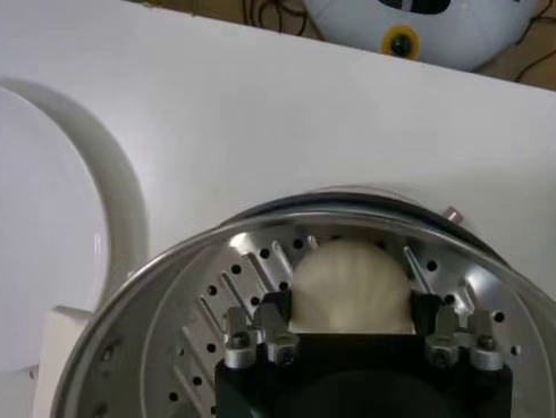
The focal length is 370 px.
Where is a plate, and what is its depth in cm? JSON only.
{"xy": [38, 239], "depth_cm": 41.1}
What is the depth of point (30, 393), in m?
0.446
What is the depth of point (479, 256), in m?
0.157
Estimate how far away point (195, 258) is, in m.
0.242
